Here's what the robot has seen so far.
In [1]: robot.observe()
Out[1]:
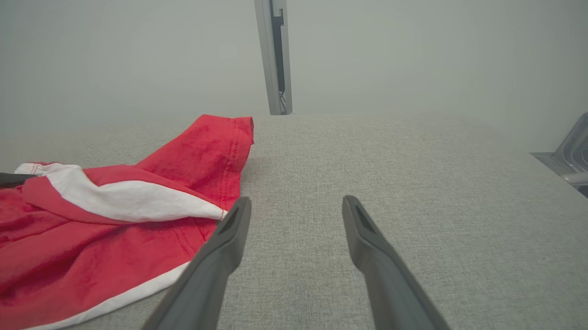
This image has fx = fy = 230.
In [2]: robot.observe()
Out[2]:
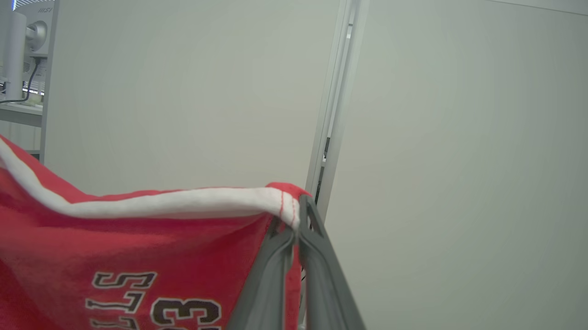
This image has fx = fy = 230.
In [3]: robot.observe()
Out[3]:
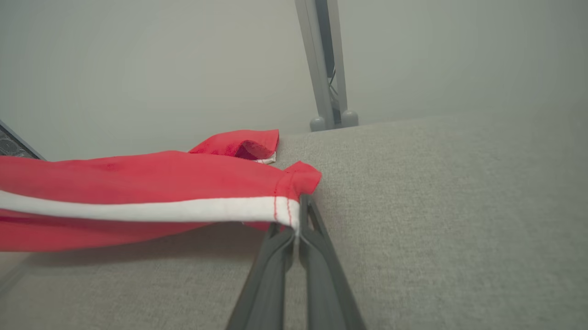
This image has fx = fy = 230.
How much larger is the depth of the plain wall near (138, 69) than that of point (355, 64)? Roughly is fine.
69 mm
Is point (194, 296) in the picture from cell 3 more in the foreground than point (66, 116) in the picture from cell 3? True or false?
true
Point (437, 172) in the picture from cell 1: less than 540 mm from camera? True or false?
true
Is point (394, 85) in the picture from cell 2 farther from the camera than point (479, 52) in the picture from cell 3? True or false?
true
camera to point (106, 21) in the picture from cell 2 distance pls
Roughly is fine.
720 mm
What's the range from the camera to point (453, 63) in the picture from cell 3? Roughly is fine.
413 mm
